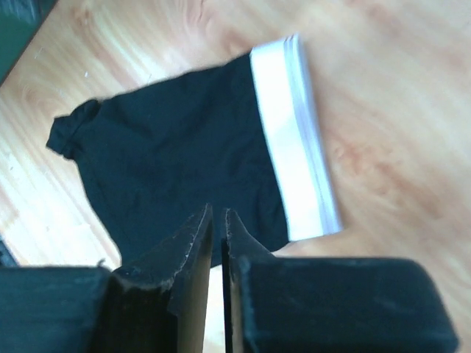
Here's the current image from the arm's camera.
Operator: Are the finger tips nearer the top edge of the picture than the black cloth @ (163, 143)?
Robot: no
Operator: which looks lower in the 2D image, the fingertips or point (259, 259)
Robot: point (259, 259)
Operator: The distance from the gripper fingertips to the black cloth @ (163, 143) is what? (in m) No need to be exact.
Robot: roughly 0.15 metres
